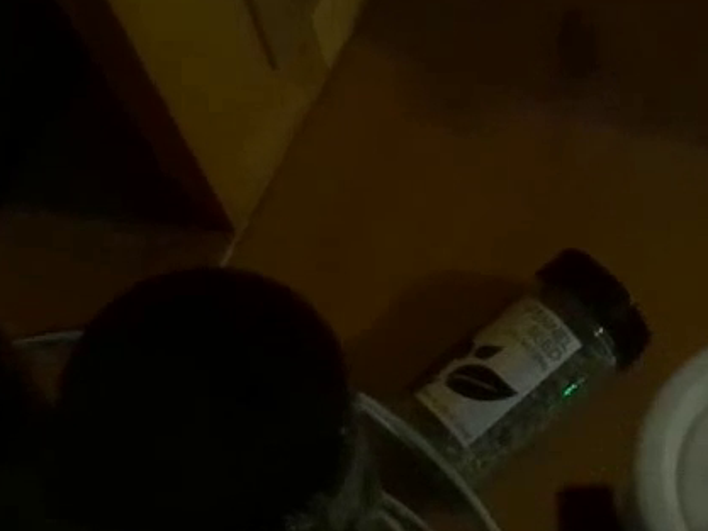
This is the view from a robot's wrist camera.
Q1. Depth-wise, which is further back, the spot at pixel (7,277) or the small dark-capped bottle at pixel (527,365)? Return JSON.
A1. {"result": "spot at pixel (7,277)"}

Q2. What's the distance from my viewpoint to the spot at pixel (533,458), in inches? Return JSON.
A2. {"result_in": 16.7}

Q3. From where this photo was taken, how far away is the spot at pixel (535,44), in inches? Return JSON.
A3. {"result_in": 19.1}

